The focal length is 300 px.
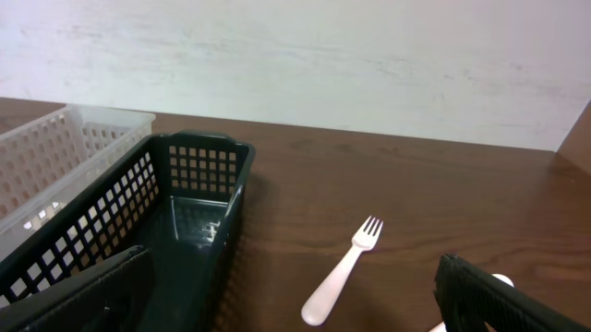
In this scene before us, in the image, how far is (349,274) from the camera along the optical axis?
1.007 ft

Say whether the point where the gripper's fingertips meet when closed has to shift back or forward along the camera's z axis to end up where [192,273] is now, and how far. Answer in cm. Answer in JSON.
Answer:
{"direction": "forward", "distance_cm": 19.3}

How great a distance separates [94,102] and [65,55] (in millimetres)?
97

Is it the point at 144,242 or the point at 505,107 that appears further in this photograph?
the point at 505,107

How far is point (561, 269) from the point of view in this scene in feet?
1.11

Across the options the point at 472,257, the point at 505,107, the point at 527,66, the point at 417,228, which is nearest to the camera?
the point at 472,257

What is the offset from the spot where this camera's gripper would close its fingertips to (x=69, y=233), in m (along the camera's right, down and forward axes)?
(-0.177, 0.020, 0.140)

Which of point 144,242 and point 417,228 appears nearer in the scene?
point 144,242

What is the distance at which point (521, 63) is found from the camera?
53.9 cm

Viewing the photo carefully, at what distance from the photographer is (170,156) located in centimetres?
35.7

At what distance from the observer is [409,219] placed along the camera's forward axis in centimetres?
39.2

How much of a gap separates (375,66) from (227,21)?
0.28m

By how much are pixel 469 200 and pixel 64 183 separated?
0.50 metres

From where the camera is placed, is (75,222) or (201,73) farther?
(201,73)

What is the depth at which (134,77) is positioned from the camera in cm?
58.2

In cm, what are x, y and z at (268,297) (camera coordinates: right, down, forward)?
(-2.3, 12.3, 27.6)

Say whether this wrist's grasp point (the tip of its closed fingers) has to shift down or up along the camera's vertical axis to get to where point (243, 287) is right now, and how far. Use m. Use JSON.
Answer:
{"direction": "down", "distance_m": 0.081}

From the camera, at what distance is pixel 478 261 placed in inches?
13.28

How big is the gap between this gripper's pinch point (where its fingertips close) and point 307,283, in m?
0.21

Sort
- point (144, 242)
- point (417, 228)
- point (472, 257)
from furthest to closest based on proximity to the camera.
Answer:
1. point (417, 228)
2. point (472, 257)
3. point (144, 242)

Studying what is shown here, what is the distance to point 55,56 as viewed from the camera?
0.57 meters

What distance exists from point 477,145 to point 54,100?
0.89 meters

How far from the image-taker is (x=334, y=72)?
0.56 m

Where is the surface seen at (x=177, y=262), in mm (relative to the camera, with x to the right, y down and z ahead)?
(-115, 98, 298)

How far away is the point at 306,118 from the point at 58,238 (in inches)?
18.38

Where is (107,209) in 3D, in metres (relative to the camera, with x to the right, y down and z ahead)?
(-0.169, 0.041, 0.271)

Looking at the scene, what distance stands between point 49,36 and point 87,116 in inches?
12.44
